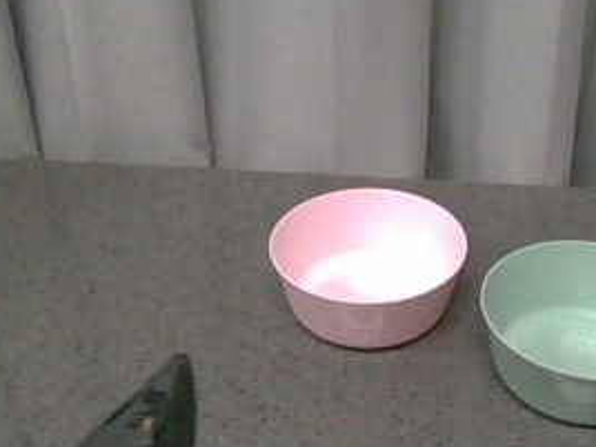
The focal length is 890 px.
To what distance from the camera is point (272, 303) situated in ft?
1.84

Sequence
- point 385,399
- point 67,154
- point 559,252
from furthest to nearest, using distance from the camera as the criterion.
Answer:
point 67,154 → point 559,252 → point 385,399

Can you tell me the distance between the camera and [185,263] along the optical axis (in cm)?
60.5

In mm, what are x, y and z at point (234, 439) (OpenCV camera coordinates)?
(-32, 112, 469)

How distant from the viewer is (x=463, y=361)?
1.667 feet

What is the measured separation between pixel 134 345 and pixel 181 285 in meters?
0.06

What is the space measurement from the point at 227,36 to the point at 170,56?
0.148ft

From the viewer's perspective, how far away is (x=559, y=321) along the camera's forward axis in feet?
1.72

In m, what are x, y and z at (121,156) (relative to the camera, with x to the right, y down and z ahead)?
(-0.141, -0.054, 0.723)

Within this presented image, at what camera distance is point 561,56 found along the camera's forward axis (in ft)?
2.01

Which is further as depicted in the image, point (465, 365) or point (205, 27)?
point (205, 27)

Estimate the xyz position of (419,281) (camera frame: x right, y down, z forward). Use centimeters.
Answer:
(7.8, 3.7, 56.3)

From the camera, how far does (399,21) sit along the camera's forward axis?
617mm

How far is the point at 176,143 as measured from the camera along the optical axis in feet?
2.32

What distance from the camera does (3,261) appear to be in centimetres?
61.9

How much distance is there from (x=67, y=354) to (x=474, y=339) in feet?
0.79

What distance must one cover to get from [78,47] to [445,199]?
0.29 meters

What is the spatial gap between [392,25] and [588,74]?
0.524 ft

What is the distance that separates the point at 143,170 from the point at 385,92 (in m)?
0.20

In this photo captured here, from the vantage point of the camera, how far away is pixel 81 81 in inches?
26.76

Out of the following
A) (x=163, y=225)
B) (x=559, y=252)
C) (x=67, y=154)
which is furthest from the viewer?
(x=67, y=154)

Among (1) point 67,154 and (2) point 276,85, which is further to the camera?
(1) point 67,154
